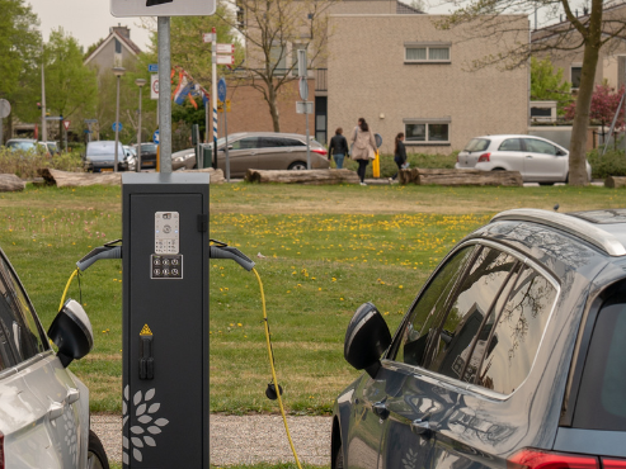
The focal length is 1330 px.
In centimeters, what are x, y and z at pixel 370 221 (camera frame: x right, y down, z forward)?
(106, -25, 2535)

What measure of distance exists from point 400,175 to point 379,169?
2.93m

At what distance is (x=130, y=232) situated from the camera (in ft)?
19.2

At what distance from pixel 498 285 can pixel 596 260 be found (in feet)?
2.28

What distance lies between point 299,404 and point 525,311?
572 centimetres

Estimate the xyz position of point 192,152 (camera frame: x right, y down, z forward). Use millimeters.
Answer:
(-4686, -3191, 51793)

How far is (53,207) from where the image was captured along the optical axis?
26.8 metres

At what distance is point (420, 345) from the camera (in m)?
4.62

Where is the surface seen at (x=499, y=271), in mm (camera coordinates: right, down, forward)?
(559, 113, 4111)

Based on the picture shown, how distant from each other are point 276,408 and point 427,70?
56580 millimetres

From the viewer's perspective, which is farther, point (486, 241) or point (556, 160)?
point (556, 160)

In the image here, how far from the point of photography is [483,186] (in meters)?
39.0

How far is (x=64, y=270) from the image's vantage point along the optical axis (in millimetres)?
16143

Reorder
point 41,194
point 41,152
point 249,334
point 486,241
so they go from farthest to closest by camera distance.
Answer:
point 41,152
point 41,194
point 249,334
point 486,241

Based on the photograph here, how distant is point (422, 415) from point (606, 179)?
3819cm

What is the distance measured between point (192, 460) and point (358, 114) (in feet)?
193

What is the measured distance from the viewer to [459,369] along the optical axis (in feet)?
13.1

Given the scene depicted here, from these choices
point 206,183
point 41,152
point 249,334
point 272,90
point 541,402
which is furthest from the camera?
point 272,90

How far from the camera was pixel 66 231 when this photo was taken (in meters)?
20.9

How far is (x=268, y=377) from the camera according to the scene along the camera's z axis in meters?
10.2

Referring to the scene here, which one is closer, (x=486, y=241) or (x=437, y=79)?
(x=486, y=241)

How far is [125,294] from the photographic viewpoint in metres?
5.91
